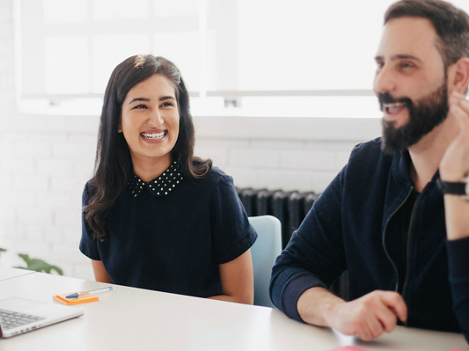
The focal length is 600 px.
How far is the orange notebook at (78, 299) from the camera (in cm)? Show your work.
Opposite edges: (53, 299), (99, 299)
True size ≈ 10.7 cm
Apparent size = 99 - 53 = 46 px
Depth = focal length · true size / apparent size = 600 · 10.7 / 46 = 139.6 cm
